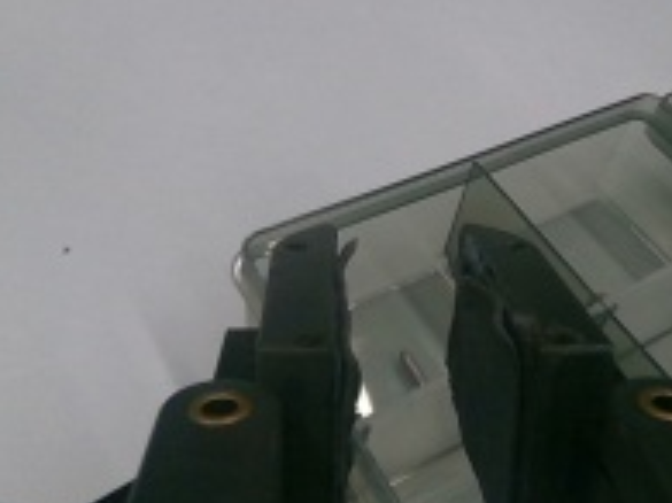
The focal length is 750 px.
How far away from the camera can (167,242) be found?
21.4cm

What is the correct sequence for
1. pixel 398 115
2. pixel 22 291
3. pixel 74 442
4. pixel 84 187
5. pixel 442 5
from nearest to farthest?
1. pixel 74 442
2. pixel 22 291
3. pixel 84 187
4. pixel 398 115
5. pixel 442 5

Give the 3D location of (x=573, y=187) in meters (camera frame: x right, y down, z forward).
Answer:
(0.071, -0.019, 0.224)

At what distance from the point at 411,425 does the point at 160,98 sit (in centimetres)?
14.9

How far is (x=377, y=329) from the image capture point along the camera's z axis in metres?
0.201

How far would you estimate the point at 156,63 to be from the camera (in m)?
0.262

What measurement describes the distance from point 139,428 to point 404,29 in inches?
7.26

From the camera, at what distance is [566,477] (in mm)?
79

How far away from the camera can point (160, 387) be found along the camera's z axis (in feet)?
0.610

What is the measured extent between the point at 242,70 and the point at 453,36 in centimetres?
8.4

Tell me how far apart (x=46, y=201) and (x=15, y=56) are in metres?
0.070

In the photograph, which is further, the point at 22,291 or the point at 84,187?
the point at 84,187

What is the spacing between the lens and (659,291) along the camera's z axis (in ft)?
0.567

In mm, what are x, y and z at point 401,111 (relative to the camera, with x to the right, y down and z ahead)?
(23, -48, 259)

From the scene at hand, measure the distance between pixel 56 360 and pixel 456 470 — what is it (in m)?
0.102

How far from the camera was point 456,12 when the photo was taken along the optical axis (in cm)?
30.0

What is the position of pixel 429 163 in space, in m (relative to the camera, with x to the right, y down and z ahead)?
(0.030, -0.029, 0.244)

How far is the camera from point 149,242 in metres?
0.214

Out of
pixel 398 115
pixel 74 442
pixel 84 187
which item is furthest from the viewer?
pixel 398 115

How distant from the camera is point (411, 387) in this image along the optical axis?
0.192m

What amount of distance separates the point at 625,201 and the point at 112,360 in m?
0.162

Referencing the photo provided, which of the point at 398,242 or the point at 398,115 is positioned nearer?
the point at 398,242

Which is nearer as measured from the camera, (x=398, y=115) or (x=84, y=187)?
(x=84, y=187)
